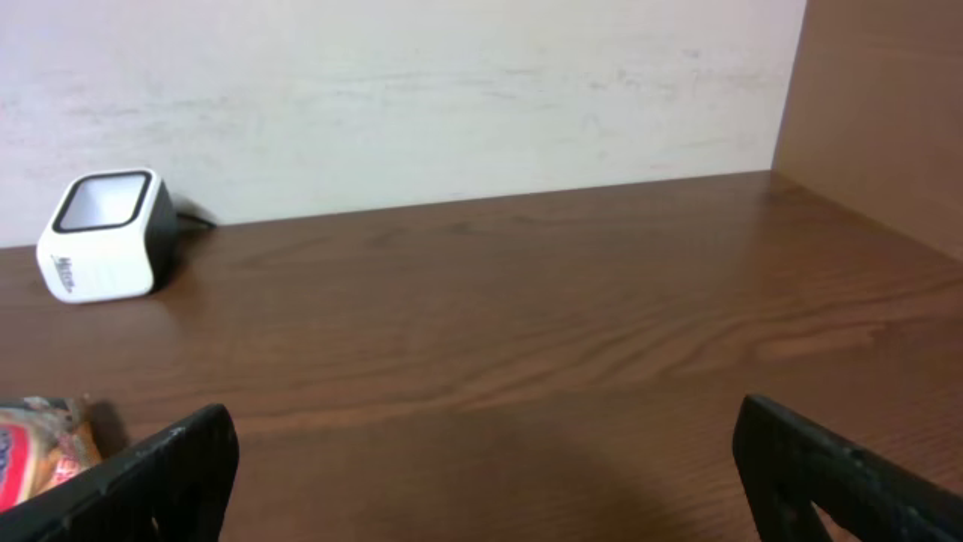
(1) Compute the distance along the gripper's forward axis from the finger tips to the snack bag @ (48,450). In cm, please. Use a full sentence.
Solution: Looking down the gripper's axis, the fingertips are behind the snack bag @ (48,450) by 11.1 centimeters.
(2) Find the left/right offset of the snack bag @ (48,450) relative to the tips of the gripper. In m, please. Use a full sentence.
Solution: The left-right offset of the snack bag @ (48,450) with respect to the end effector is 0.217 meters left.
